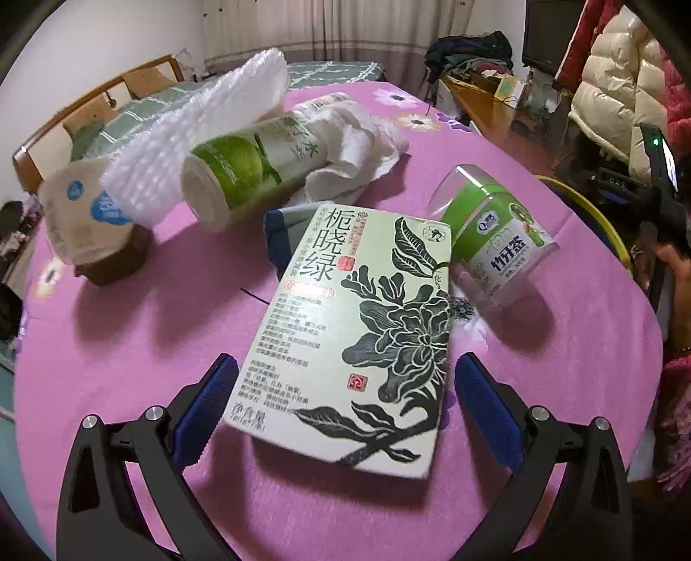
From the viewpoint of this photo, point 217,211 is 13.1 cm away.
The distance between the lens and point 130,371 is 11.1 cm.
The vector from point 369,222 to point 360,302 has a length of 4.4 cm.
Measured from the camera, point 124,200 is 10.2 cm away.
Comparing how far point 369,222 and point 360,302 are from the camera, the farther is point 369,222.
